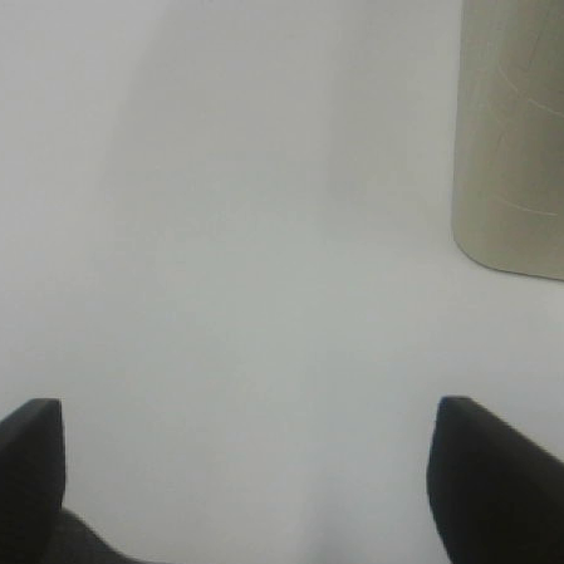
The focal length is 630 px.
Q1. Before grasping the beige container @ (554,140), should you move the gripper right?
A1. Yes.

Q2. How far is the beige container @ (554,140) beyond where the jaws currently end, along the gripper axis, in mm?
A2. ~191 millimeters.

